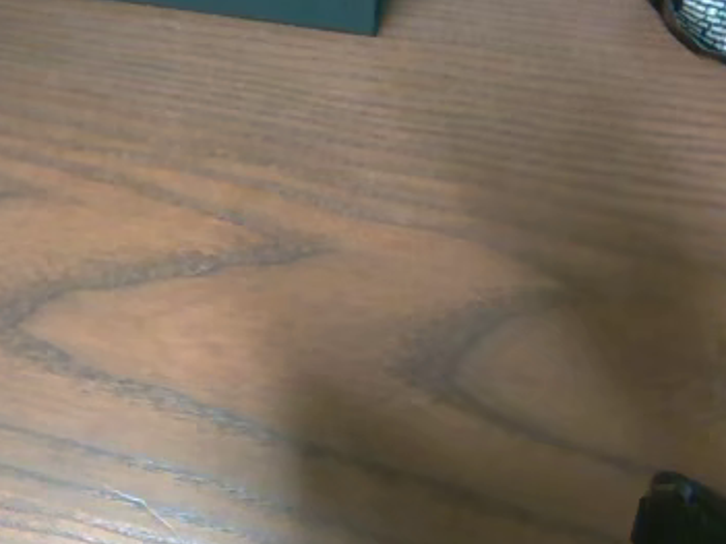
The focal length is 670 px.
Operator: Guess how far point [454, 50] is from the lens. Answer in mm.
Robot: About 256 millimeters from the camera.
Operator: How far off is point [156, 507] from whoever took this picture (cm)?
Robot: Somewhere near 19.0 centimeters.
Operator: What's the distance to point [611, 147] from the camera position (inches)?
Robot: About 9.5 inches.
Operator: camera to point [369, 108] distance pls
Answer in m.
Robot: Depth: 0.245 meters.
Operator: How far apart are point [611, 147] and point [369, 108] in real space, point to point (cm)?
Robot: Around 8.5 centimeters, point to point.
